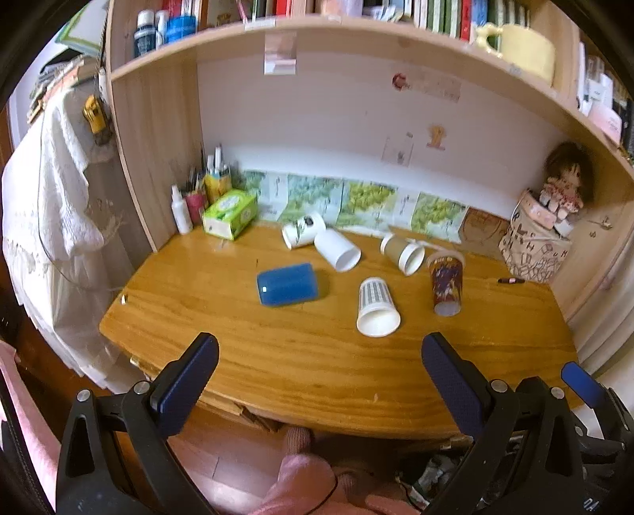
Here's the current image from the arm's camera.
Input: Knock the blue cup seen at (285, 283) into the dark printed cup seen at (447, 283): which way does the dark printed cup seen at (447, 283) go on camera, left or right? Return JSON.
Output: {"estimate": "right"}
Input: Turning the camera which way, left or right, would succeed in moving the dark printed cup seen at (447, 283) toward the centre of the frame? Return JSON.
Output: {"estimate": "right"}
